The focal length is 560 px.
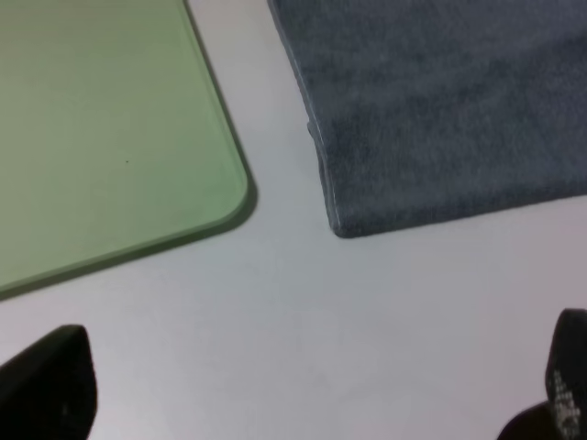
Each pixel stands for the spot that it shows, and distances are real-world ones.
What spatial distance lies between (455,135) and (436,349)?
7.05 inches

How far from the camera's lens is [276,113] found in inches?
18.56

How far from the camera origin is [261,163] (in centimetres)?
44.5

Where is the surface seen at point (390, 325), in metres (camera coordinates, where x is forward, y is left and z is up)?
(0.372, -0.065, -0.073)

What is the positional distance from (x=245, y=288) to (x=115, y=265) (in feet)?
0.318

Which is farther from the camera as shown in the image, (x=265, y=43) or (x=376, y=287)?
(x=265, y=43)

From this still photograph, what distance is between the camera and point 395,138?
449 mm

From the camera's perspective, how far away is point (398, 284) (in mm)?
387

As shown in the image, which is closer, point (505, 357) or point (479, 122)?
point (505, 357)

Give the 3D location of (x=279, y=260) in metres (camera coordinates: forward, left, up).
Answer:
(0.400, 0.010, -0.032)

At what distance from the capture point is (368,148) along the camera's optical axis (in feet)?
1.457

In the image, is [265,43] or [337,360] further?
[265,43]

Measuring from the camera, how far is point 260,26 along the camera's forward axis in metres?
0.527

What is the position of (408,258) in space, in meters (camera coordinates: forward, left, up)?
(0.397, -0.083, -0.030)

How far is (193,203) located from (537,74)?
0.309 metres

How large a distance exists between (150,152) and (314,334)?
20.1cm

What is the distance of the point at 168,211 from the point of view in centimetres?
42.4

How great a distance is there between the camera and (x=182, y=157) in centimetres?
45.0

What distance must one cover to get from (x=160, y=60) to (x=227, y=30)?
7.0 centimetres

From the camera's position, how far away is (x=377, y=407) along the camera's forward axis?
346mm

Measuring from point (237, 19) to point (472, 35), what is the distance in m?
0.217
